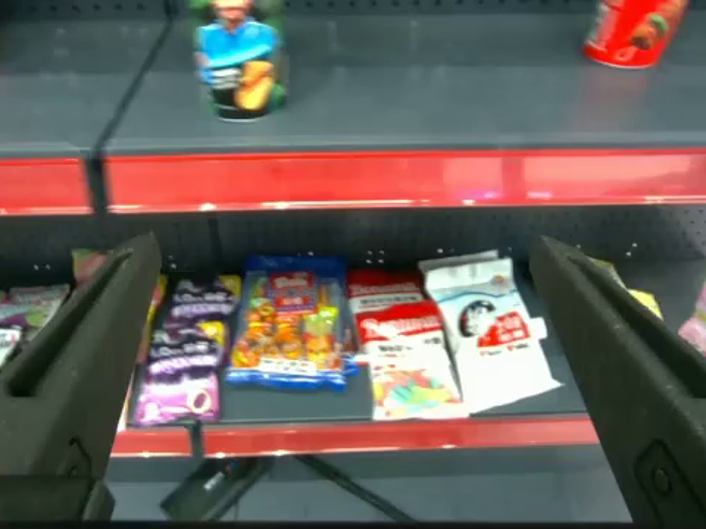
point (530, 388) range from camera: 68.0 cm
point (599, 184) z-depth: 36.6 cm
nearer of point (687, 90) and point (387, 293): Point (687, 90)
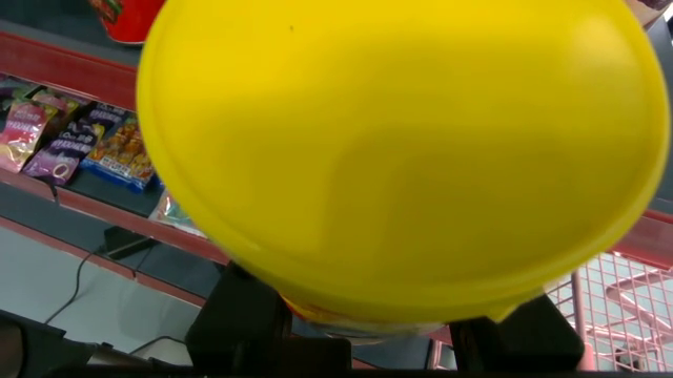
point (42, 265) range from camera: 117.8 cm
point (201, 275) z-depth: 102.3 cm
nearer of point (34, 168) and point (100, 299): Point (34, 168)
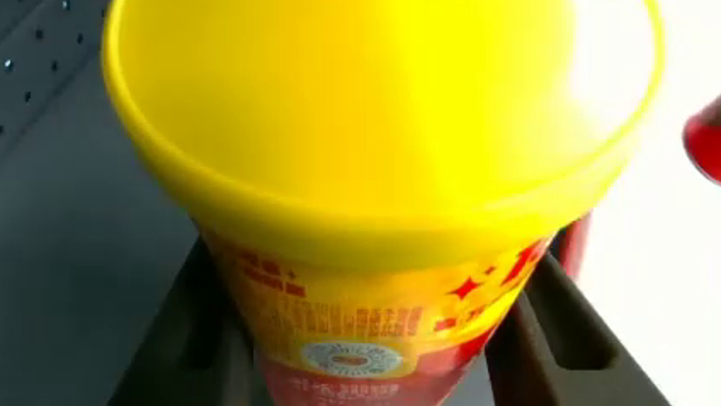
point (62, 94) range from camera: 32.2 cm
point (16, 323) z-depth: 25.0 cm
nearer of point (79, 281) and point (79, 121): Point (79, 281)
